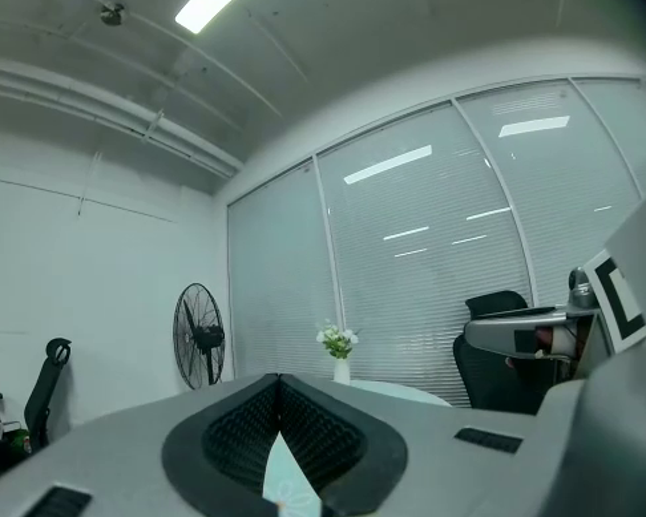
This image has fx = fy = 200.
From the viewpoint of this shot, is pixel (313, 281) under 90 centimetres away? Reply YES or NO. NO
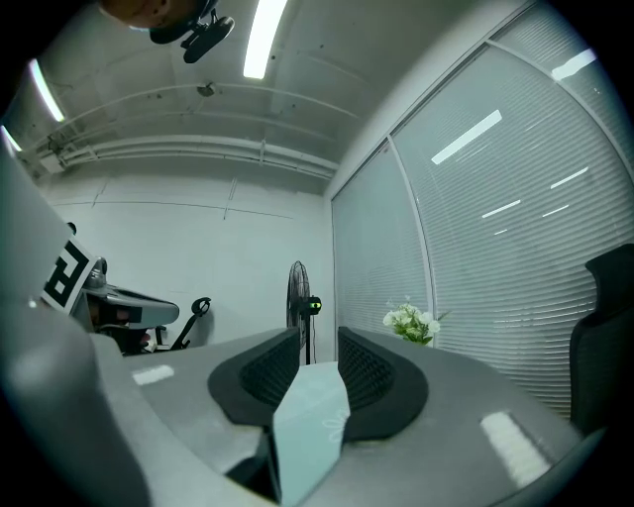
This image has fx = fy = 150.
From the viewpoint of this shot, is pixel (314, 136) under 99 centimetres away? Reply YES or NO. NO
